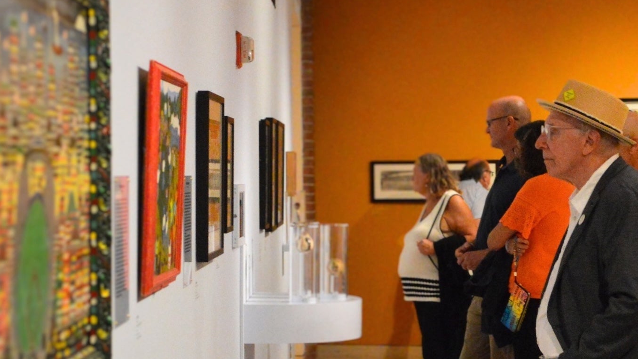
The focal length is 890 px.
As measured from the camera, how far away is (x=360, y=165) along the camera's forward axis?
8.02 m

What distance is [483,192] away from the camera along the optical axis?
7.17 metres

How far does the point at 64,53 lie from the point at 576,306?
173 cm

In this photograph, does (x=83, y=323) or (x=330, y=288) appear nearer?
(x=83, y=323)

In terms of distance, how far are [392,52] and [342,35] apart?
470 millimetres

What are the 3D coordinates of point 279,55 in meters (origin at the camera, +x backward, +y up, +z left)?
(-5.67, 0.78, 0.25)

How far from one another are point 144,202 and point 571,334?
1327 millimetres

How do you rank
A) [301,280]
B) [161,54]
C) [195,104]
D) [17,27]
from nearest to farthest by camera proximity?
[17,27]
[161,54]
[195,104]
[301,280]

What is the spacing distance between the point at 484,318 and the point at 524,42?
454 centimetres

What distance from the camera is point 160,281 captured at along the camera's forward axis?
2137mm

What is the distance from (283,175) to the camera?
5323mm

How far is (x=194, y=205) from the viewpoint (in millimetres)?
2686

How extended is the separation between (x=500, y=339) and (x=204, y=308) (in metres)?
1.43

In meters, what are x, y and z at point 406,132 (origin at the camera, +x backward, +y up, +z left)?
(-7.97, 0.42, -0.79)

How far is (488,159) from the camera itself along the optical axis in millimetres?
7869

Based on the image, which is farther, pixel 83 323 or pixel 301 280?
pixel 301 280

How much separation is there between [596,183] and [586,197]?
51 millimetres

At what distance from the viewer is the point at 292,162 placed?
19.4 feet

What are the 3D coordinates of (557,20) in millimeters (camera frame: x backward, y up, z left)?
(-7792, 1394, -2092)

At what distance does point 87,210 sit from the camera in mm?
1534

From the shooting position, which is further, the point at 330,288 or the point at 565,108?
the point at 330,288

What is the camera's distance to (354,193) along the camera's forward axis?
8.03 m

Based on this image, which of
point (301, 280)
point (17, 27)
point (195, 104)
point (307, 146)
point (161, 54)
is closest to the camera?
point (17, 27)
